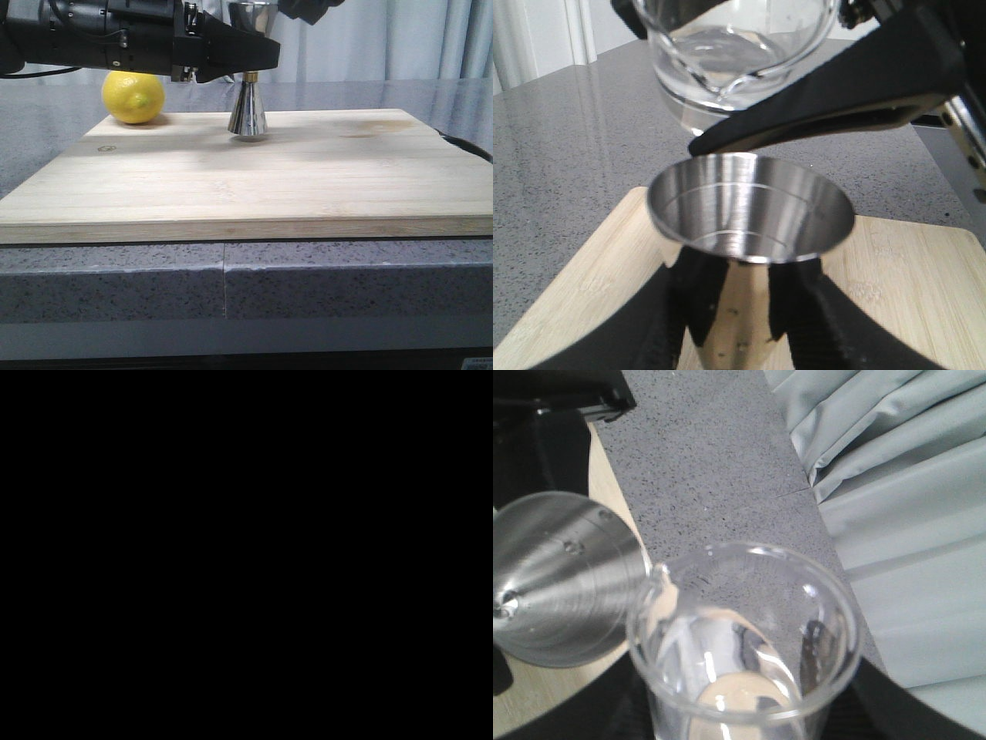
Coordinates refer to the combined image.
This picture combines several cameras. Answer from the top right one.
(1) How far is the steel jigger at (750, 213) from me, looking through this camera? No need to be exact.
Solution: Close to 11 cm.
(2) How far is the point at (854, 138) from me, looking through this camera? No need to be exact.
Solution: Close to 50 cm.
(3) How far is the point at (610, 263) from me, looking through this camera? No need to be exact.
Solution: Close to 24 cm.
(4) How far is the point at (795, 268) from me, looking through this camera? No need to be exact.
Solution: Close to 7 cm.
